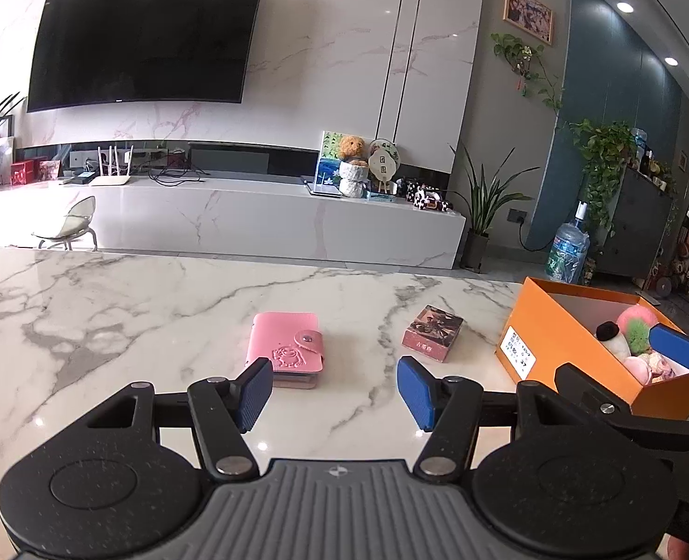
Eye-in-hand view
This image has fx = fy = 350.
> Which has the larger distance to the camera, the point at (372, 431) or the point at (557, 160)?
The point at (557, 160).
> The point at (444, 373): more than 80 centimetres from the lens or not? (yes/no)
No.
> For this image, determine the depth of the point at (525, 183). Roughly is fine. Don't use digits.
Two hundred three centimetres.
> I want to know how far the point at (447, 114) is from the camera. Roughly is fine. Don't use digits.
One hundred seventy centimetres.
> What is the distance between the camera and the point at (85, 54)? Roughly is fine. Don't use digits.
One hundred two centimetres.
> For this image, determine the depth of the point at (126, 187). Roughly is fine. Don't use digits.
One hundred twenty-seven centimetres.
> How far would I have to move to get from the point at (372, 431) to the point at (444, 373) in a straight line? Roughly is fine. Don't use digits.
Thirteen centimetres.
